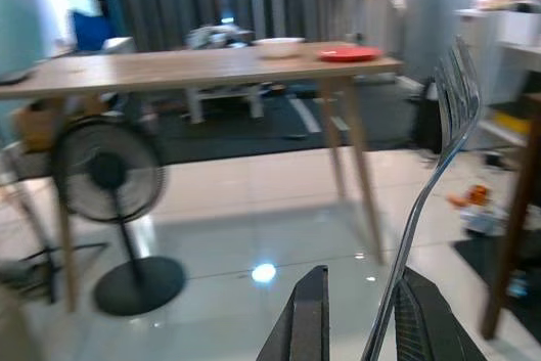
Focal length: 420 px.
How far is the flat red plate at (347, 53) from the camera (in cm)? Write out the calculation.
Physical size ≈ 17.5 cm
Edge pixels: (318, 53), (380, 53)
Apparent size = 380 - 318 = 62 px
Distance from the camera = focal length * physical size / apparent size = 420 * 17.5 / 62 = 118.5 cm
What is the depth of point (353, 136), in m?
1.25
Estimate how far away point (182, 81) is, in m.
0.99
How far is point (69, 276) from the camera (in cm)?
121.5
